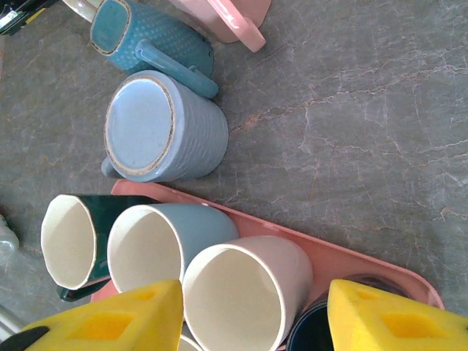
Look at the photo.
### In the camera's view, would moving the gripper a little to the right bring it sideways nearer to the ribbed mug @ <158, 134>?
no

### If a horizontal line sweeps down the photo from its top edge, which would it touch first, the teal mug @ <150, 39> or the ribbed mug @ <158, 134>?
the teal mug

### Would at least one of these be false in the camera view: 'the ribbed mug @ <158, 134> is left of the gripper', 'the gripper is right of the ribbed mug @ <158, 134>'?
no

